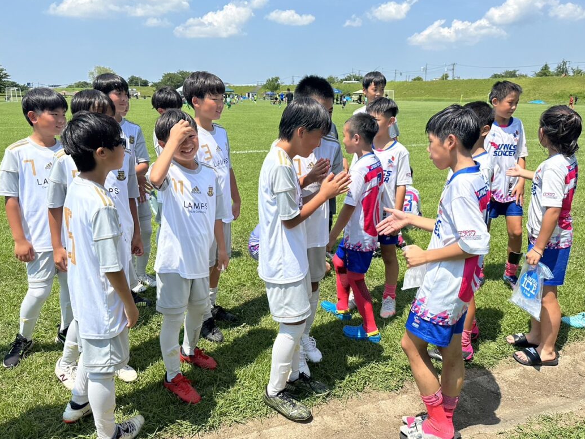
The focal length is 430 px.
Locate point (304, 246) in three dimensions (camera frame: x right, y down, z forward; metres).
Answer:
(0.08, 0.17, 2.72)

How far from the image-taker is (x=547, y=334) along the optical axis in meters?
3.54

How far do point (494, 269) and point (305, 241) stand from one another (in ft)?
12.4

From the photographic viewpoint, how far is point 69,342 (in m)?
3.08

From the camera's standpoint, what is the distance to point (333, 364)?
139 inches

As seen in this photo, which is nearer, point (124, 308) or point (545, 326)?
point (124, 308)

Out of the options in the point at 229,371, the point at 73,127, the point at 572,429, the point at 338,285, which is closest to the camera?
the point at 73,127

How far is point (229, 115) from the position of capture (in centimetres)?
3213

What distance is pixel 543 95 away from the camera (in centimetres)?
6070

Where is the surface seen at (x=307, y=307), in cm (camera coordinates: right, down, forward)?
(10, 56, 274)

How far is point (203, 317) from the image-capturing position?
3625 mm

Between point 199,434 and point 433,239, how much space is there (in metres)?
1.97

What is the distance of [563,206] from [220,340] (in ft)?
10.1

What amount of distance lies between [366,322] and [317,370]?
27.1 inches

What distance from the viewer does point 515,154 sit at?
4848 mm

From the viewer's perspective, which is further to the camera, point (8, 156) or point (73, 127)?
point (8, 156)

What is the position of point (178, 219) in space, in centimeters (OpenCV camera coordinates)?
(-75, 0, 282)

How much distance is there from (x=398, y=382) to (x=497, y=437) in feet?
2.46

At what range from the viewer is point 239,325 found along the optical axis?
4.17 m

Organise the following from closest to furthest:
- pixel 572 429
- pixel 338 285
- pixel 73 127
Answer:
pixel 73 127
pixel 572 429
pixel 338 285

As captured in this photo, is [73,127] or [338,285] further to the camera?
[338,285]

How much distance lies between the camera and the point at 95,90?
3.43 metres

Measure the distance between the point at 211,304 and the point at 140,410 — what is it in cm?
139
